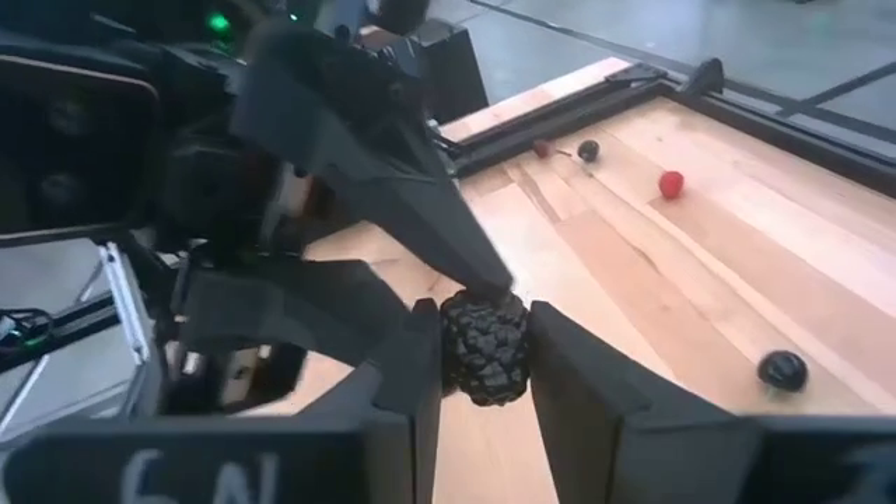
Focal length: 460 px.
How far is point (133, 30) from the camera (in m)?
0.125
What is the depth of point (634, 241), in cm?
42.6
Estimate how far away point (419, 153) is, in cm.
11.4
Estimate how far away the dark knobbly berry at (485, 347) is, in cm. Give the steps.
True span: about 2.4 cm
Opposite edges: (483, 295), (488, 405)
Span in pixels = sqrt((488 - 483)^2 + (405 - 295)^2) = 110 px
Distance from the camera = focal length * true span / span in pixels = 460 * 2.4 / 110 = 10.0 cm
